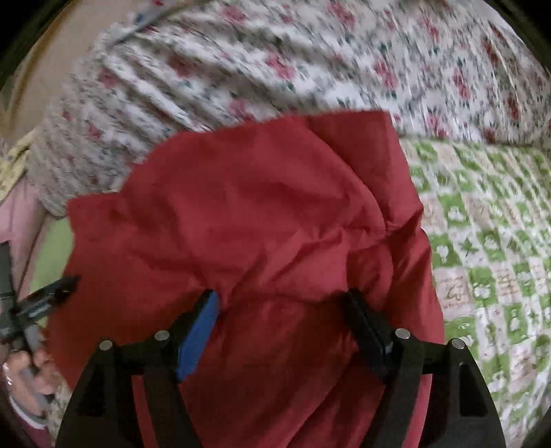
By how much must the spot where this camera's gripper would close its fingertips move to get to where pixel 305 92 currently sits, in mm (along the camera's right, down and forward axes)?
(32, -220, 96)

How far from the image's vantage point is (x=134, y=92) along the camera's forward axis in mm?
210

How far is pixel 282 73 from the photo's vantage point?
0.213 metres

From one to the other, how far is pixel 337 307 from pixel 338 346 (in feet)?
0.076

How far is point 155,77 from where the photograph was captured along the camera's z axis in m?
0.202

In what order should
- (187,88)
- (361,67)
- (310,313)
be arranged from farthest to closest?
(187,88) > (361,67) > (310,313)

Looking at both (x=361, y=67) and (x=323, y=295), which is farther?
(x=361, y=67)

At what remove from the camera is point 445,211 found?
0.618 ft

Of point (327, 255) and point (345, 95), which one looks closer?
point (327, 255)

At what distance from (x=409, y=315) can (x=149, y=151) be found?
40.5cm

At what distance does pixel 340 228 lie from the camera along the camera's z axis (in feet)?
0.403

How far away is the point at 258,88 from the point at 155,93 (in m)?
0.155

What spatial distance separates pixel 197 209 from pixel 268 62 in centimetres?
22.8

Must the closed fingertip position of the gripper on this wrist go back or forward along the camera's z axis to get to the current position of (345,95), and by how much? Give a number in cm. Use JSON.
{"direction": "forward", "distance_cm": 9.6}

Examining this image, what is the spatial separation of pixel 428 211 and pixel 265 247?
19.6 centimetres

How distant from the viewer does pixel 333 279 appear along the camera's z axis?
0.379 feet

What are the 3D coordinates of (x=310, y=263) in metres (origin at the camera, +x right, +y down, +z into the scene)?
(0.017, 0.015, 0.116)

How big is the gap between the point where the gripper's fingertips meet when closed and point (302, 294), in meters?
0.020

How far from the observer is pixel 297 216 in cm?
12.1

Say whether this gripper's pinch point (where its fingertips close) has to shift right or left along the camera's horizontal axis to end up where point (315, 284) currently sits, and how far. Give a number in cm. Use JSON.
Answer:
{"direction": "right", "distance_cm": 1.9}

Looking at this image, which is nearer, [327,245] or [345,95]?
[327,245]

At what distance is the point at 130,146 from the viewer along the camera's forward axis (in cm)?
28.1

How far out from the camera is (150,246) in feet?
0.389

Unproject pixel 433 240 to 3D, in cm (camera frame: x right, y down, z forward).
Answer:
(16.2, 0.4, 18.0)

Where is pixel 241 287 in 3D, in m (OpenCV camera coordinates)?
(-0.021, 0.029, 0.115)

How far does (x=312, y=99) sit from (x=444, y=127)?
0.213 m

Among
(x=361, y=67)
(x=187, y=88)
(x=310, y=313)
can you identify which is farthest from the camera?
(x=187, y=88)
